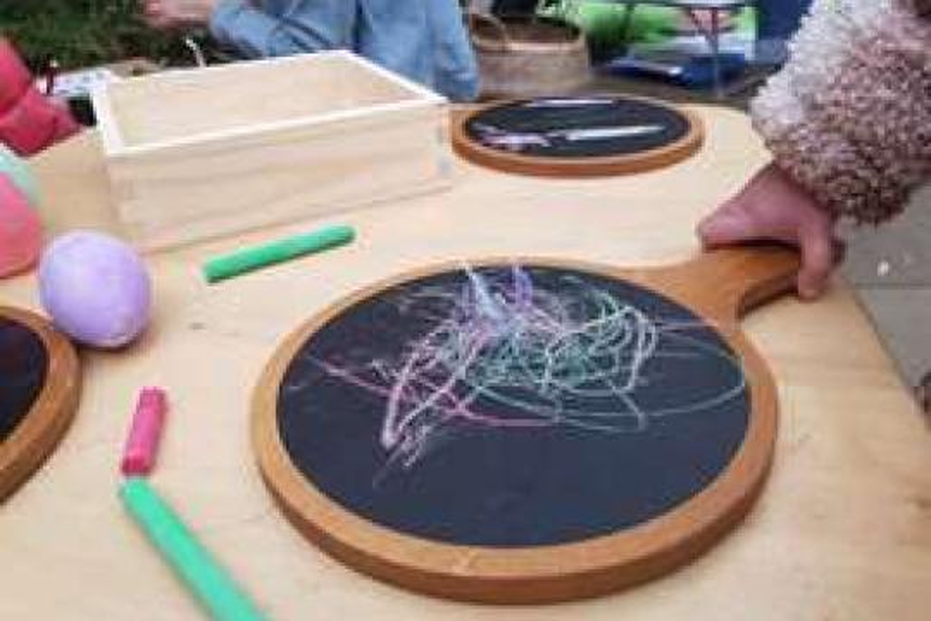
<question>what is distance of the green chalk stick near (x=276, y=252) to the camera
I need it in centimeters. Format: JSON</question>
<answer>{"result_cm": 86.4}</answer>
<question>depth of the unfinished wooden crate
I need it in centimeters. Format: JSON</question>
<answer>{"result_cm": 87.4}</answer>
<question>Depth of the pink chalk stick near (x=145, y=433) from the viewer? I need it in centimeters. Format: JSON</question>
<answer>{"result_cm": 71.2}</answer>
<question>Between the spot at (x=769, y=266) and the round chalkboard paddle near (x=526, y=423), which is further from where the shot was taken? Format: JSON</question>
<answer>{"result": "spot at (x=769, y=266)"}</answer>
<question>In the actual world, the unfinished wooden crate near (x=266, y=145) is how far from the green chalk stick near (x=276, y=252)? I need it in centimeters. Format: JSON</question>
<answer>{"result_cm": 5.7}</answer>
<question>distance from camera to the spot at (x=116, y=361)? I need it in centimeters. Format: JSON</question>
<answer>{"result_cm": 77.4}</answer>
